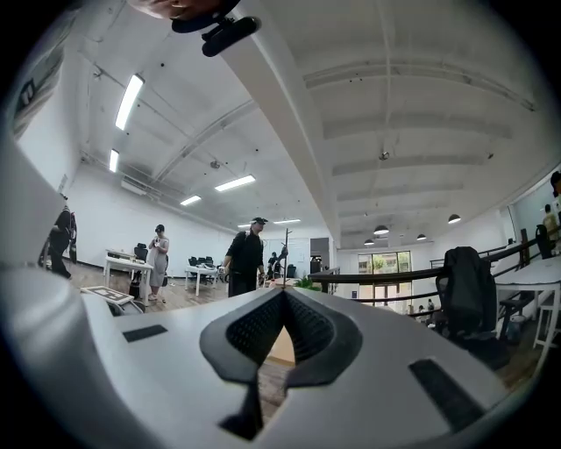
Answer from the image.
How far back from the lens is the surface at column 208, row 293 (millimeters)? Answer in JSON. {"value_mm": 3234}
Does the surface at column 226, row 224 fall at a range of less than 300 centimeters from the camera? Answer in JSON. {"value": false}
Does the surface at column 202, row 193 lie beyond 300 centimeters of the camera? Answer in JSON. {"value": true}
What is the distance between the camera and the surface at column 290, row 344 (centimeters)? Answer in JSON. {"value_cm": 43}
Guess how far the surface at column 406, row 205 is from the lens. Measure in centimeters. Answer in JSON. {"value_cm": 402}
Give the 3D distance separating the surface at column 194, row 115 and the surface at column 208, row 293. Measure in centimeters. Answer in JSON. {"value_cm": 424}
